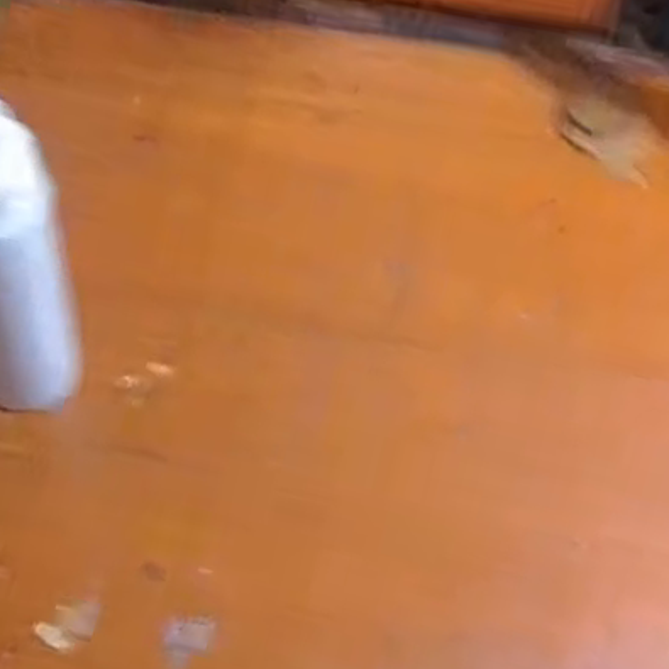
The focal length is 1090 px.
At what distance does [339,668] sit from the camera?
2.598ft

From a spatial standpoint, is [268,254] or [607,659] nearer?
[607,659]

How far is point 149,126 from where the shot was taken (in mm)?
1002

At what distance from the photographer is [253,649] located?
80.2 centimetres

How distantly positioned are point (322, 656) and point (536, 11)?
743mm

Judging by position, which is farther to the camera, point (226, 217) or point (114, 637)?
point (226, 217)

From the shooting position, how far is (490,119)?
1.075 metres

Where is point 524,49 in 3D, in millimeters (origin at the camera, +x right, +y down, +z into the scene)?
(184, -278, 1134)

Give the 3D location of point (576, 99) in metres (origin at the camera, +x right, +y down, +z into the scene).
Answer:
(0.225, -0.219, 1.081)

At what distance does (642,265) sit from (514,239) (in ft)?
0.370

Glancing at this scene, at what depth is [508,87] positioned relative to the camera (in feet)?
3.571

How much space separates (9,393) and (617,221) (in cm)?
56.4

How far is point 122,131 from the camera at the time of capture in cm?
98.9

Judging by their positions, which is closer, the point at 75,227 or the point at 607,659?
the point at 607,659

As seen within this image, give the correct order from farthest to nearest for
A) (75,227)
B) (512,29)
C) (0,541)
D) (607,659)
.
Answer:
(512,29) → (75,227) → (0,541) → (607,659)

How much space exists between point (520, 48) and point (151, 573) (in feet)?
2.135

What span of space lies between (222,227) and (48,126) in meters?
0.177

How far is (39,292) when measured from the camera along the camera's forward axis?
72.5 cm

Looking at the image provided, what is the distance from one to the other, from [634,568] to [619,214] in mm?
363

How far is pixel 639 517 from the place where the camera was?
0.809 m

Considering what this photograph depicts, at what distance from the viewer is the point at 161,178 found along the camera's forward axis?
0.996 meters

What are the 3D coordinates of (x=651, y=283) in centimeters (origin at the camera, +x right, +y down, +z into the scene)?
(27.3, -4.2, 98.6)

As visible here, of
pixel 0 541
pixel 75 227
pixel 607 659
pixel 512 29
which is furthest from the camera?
pixel 512 29
